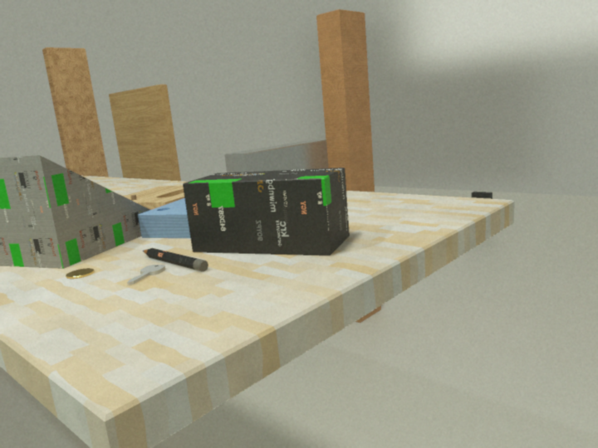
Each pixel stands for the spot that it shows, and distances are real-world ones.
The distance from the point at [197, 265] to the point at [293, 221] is 9.3 centimeters.
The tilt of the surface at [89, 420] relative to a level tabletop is 90 degrees.
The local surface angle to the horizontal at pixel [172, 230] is 90 degrees.
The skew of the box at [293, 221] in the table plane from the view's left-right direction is 21 degrees.
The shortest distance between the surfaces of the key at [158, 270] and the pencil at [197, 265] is 0.8 centimeters.
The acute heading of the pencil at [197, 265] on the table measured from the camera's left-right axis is 43 degrees.
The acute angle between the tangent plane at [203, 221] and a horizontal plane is 90 degrees.
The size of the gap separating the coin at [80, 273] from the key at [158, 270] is 5.0 centimeters.
